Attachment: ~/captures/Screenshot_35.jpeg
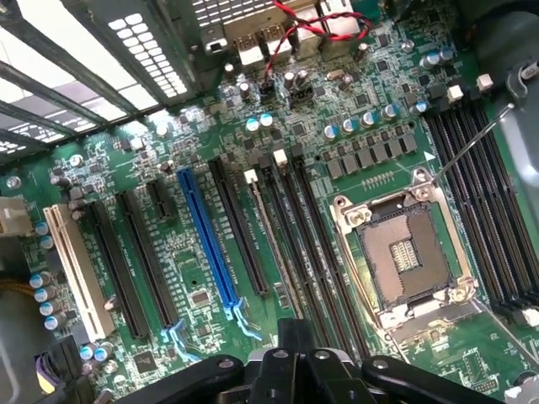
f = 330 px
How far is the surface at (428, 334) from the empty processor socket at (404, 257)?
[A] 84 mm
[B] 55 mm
[B] 55 mm
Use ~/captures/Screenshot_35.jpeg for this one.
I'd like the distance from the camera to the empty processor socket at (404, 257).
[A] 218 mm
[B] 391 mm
[A] 218 mm
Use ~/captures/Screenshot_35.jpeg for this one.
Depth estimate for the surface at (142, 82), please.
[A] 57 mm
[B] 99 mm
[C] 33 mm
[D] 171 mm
[D] 171 mm
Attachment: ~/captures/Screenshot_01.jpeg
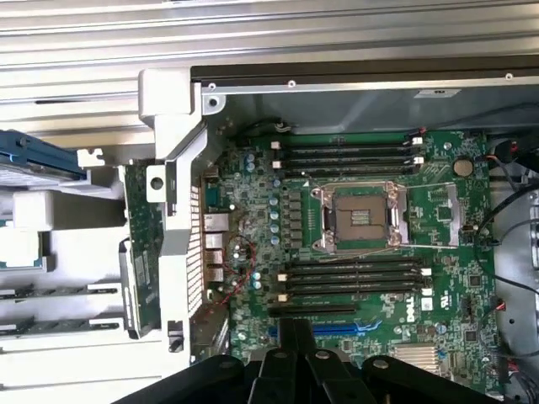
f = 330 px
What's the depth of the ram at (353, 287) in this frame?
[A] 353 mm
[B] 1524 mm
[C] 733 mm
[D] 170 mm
[A] 353 mm
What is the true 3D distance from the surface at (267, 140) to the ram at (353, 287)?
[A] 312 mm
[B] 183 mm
[B] 183 mm
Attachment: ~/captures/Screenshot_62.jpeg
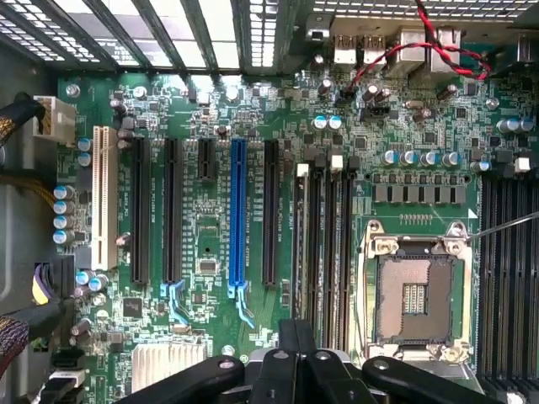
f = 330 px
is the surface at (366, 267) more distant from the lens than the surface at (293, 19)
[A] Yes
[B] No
[A] Yes
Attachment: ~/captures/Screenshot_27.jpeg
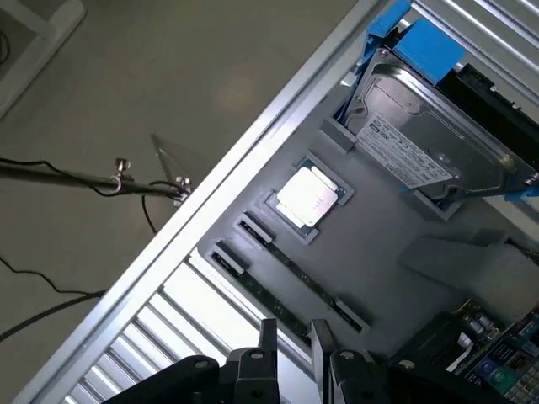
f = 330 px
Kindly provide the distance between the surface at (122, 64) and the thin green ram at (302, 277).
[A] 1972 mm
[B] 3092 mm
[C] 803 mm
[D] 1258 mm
[D] 1258 mm
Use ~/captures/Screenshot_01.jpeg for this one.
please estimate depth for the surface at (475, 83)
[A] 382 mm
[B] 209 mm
[B] 209 mm
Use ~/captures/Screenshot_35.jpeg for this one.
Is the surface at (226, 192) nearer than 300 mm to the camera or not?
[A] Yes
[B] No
[A] Yes
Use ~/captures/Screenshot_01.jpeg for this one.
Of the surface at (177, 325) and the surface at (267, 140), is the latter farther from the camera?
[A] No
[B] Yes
[B] Yes
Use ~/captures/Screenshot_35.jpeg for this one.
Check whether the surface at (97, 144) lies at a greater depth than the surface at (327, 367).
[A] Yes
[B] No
[A] Yes
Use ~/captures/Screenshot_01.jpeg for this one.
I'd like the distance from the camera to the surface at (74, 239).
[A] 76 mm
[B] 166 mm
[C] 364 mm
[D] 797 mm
[C] 364 mm
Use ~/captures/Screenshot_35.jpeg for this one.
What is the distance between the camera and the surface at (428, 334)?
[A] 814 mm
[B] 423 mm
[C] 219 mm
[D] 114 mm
[C] 219 mm
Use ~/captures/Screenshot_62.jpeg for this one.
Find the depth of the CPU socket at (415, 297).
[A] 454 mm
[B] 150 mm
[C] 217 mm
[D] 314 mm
[C] 217 mm
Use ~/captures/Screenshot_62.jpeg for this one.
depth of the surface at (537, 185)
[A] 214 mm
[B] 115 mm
[A] 214 mm
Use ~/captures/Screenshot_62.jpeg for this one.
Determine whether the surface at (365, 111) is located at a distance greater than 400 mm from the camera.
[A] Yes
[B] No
[B] No
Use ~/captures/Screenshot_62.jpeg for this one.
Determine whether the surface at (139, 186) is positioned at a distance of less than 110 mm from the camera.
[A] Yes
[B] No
[B] No
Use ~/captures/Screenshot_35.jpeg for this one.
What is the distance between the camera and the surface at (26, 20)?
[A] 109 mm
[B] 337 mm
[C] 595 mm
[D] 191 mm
[A] 109 mm
